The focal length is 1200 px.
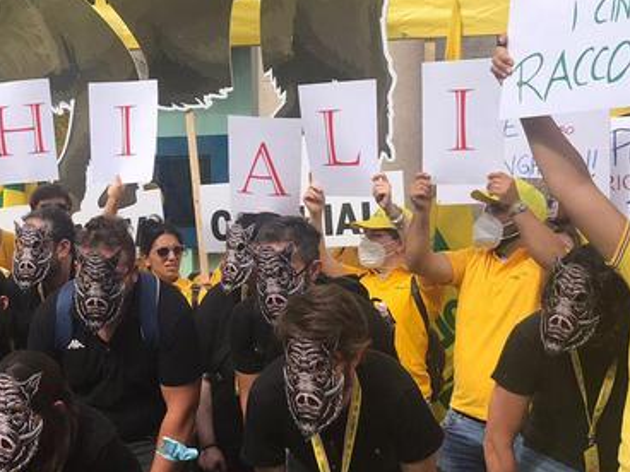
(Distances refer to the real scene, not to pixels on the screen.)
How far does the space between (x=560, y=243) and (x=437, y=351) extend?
2.06 metres

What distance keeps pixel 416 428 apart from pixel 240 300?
5.65 ft

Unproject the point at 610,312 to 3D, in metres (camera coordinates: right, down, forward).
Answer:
(0.94, 0.25, 3.98)

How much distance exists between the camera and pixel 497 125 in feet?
18.9

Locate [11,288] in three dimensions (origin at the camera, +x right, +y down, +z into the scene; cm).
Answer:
(-138, 24, 536)

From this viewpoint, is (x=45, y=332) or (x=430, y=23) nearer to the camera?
(x=45, y=332)

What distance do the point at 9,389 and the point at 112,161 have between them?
3.19 metres

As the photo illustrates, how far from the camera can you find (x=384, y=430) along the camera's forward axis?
3.77 m

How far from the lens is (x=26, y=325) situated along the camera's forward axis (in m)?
5.35

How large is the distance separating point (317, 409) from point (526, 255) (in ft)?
6.58

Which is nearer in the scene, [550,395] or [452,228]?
[550,395]

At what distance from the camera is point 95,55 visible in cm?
761

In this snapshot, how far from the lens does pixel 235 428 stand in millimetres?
5428

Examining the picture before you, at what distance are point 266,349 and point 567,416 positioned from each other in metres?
1.31

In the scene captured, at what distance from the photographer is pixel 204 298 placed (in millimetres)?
5606

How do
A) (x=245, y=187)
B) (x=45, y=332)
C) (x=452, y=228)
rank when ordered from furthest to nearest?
(x=452, y=228) → (x=245, y=187) → (x=45, y=332)

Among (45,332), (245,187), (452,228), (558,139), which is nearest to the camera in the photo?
(558,139)

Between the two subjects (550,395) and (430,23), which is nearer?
(550,395)

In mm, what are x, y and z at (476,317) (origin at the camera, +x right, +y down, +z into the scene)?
(701, 359, 5365)

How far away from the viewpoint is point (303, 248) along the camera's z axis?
196 inches

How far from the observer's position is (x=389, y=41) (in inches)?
286

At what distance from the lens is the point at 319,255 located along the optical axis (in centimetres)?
515

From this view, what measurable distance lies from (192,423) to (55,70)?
3.68 m
